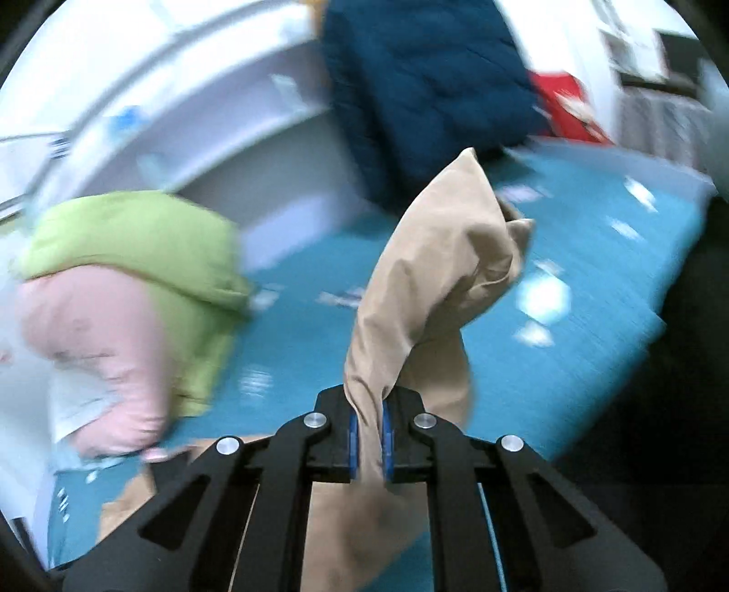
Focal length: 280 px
How far is the spot at (x=397, y=62) to the spot at (x=181, y=227)? Measure in inches.

24.0 inches

camera distance: the dark blue quilted garment less than the spot at (x=413, y=479)?

no

Estimate depth: the spot at (x=365, y=76). Measure in inches.

17.6 inches

